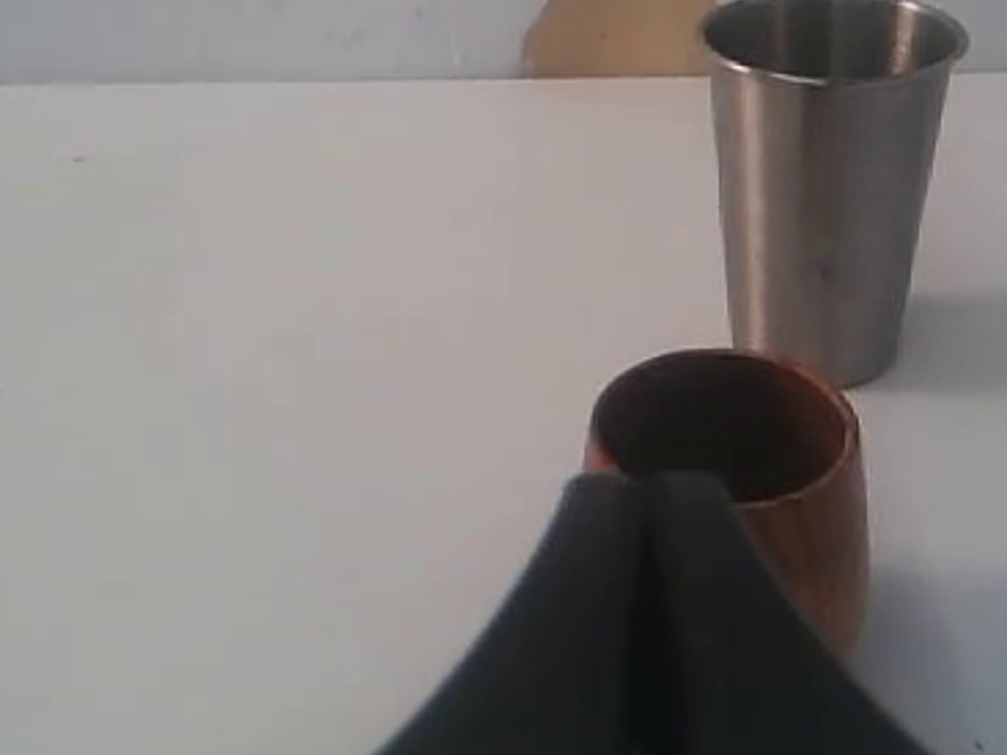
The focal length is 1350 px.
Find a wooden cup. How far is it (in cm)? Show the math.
Position in the image: (742, 415)
Edge pixels: (632, 369), (868, 544)
Size in the image = √((868 − 632)² + (544 − 369)²) = 294 px
Physical size ≈ 7.4 cm
Distance = focal length × physical size / size in the image = 1350 × 7.4 / 294 = 34.0 cm
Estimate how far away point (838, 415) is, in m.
0.33
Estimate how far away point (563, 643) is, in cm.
8.6
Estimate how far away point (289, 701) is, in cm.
35.5
